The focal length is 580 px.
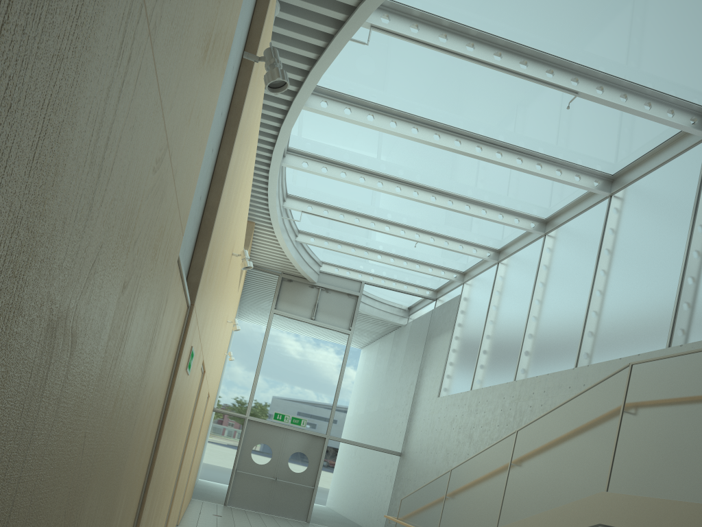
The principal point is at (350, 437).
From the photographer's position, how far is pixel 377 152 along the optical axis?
28.0 feet

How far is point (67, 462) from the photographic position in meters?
1.22

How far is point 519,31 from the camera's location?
572 centimetres

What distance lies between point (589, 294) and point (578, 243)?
3.63 ft

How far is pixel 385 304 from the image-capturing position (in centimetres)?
1455

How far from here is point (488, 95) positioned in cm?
678

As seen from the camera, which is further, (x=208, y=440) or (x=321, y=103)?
(x=208, y=440)

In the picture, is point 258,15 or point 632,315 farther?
point 632,315

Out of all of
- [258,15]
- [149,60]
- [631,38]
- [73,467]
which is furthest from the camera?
[631,38]

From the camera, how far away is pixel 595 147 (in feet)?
24.5

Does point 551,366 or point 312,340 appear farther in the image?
point 312,340

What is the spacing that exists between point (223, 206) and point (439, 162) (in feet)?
20.1

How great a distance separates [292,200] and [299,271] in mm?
2767

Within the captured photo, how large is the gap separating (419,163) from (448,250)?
11.4ft

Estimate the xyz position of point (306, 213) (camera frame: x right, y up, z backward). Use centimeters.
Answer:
(-82, 412, -1067)

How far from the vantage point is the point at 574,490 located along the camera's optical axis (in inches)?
188

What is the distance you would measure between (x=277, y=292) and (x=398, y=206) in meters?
4.52

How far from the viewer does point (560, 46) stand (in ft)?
19.1

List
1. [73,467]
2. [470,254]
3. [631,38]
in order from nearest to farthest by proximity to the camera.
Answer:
[73,467]
[631,38]
[470,254]

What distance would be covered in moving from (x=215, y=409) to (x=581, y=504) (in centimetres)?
1030

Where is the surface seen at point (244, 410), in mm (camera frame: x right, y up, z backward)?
(-2515, 660, -13740)

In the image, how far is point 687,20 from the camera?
5281 mm

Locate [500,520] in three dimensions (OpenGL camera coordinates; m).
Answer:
(1.50, -0.83, -5.85)
